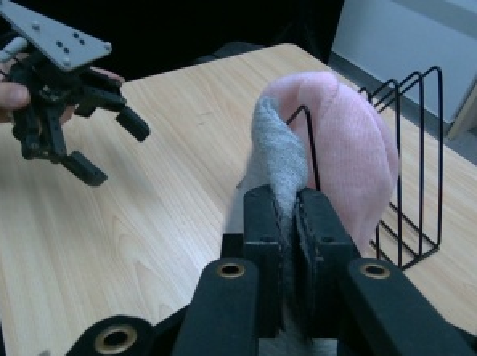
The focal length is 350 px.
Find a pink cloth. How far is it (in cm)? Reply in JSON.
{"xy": [358, 164], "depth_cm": 26.1}
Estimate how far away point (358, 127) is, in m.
0.25
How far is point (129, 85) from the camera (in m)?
0.59
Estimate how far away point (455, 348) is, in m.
0.05
